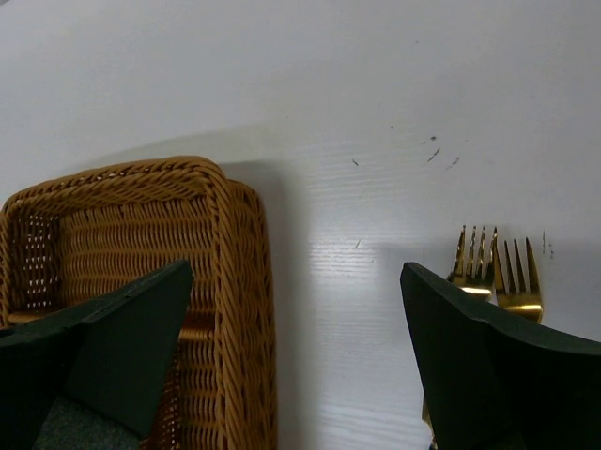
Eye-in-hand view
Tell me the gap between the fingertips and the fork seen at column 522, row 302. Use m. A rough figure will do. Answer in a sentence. The fork seen at column 522, row 302 is located 0.15 metres from the end effector's fingertips.
